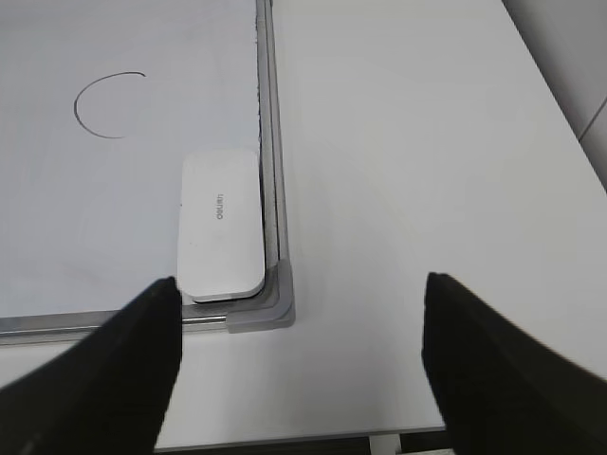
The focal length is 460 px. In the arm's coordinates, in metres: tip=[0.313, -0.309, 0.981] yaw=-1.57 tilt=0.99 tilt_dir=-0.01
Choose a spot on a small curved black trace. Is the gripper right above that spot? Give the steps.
Small curved black trace: at (125, 73)
Going straight down, the gripper lands at: (291, 423)
Gap right in the picture: about -0.170 m
Gap up in the picture: about 0.331 m
Picture right, in the arm's axes = (cos(yaw), sin(yaw)) = (cos(-1.57), sin(-1.57)) = (0.001, -1.000)
Picture up, in the arm's axes = (-sin(yaw), cos(yaw)) = (1.000, 0.001)
Move = gap right * picture right + gap up * picture up = -0.170 * (0.001, -1.000) + 0.331 * (1.000, 0.001) = (0.331, 0.170) m
New position = tip + move = (0.313, -0.309) + (0.331, 0.170) = (0.644, -0.139) m
Distance to move = sqrt(0.331^2 + 0.170^2) = 0.372 m
Lined up (within 0.02 m)? 0.372 >= 0.02, so no
